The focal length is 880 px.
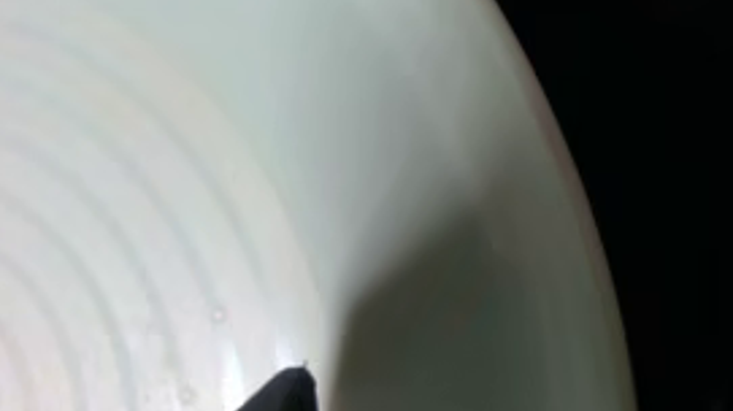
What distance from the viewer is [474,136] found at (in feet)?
0.283

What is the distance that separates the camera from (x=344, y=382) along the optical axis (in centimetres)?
10.0

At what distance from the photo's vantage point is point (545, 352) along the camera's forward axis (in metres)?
0.087

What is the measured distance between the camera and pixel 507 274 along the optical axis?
8.8cm

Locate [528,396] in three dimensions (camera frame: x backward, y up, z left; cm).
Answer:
(-8.9, -1.9, -1.7)

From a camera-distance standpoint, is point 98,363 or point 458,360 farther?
point 98,363

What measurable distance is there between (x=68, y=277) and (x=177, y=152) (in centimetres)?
2.2

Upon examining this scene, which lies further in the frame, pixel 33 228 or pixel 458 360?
pixel 33 228

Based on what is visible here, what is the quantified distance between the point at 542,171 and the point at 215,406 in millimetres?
51

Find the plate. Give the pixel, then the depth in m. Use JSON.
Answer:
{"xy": [33, 131], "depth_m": 0.111}

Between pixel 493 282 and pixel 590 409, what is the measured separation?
16 millimetres

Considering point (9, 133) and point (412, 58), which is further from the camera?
point (9, 133)

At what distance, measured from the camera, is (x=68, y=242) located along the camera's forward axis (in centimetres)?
11.2

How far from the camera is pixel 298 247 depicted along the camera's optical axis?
100mm

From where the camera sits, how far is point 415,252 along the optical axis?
0.305 ft

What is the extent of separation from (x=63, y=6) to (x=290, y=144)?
3.3cm

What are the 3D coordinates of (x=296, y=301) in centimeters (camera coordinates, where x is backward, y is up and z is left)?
(-10.1, -1.1, 0.7)

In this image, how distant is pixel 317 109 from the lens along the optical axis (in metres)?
0.096
